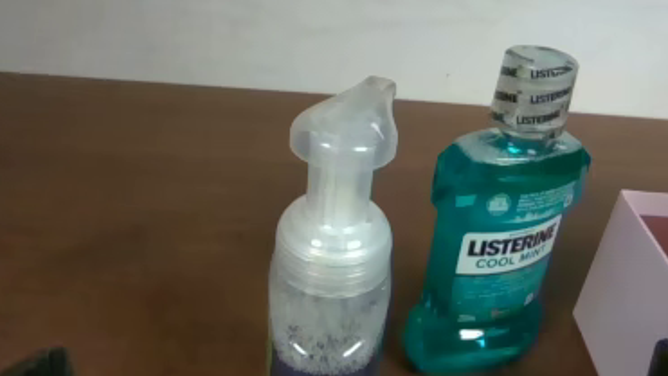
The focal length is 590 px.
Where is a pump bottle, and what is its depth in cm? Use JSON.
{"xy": [326, 321], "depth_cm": 19.9}
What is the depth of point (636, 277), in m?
0.294
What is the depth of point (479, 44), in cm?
60.6
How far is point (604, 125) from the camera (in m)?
0.626
